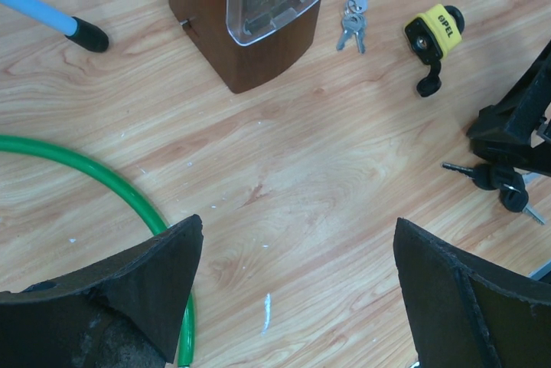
Query: If the metronome seen at <250, 34> tows the small yellow padlock seen at <435, 28> behind it, which way is the pair heading in the image, left or right?
Result: left
Query: With a horizontal ruler's zero at the left edge of the photo, which has the smaller reading, the metronome seen at <250, 34> or the small yellow padlock seen at <435, 28>?
Result: the metronome
